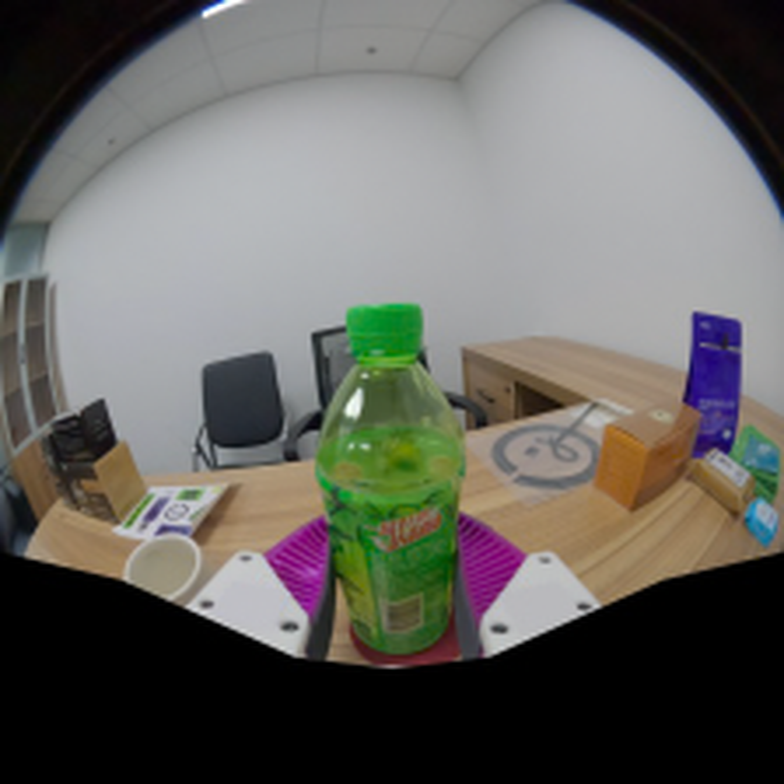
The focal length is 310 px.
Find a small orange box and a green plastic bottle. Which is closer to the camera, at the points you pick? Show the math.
Small orange box: pixel (642, 456), depth ~ 20.2 cm
Green plastic bottle: pixel (390, 491), depth ~ 9.1 cm
Comparison: 9.1 < 20.2
Closer to the camera: green plastic bottle
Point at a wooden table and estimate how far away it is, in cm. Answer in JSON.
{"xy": [596, 544], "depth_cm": 19.6}
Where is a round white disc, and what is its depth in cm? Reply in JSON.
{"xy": [544, 449], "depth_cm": 37.4}
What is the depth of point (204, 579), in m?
0.132
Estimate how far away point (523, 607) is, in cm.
6.3
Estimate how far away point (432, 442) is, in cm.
9.5
